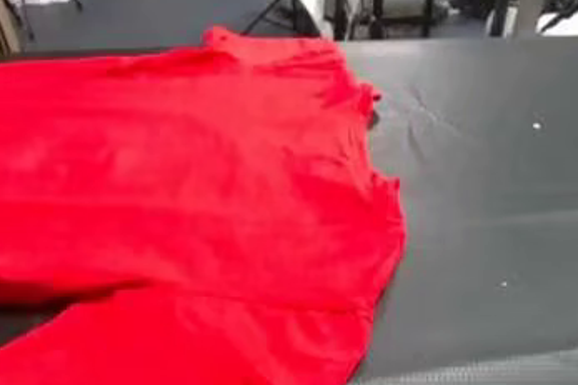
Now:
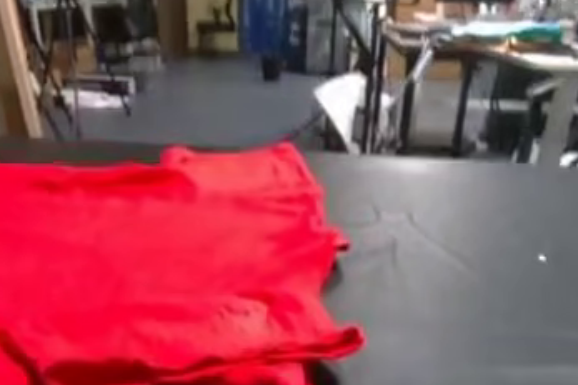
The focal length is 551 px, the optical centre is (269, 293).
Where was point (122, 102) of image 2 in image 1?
out of view
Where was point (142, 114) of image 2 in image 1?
[94, 7]
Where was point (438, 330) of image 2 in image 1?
[453, 190]
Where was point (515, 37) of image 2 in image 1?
out of view
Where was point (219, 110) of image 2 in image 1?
out of view
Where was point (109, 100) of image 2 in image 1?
out of view
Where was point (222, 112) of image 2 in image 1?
out of view
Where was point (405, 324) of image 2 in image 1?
[426, 187]
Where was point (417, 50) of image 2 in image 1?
out of view
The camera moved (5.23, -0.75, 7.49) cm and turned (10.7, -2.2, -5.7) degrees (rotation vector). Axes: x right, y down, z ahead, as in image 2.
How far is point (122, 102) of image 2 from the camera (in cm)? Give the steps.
Same point in image 1: out of view, so can't triangulate
Depth by eye ≈ 452.3 cm
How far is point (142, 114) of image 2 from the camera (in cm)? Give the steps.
Same point in image 1: (94, 7)
Lens distortion: small
With the camera's turn undone = (94, 7) rotated by (-10.7, 2.2, 5.7) degrees = (151, 116)
Disparity in x = 151 - 142 = 9 px, too small to triangulate
Depth by eye ≈ 426.9 cm
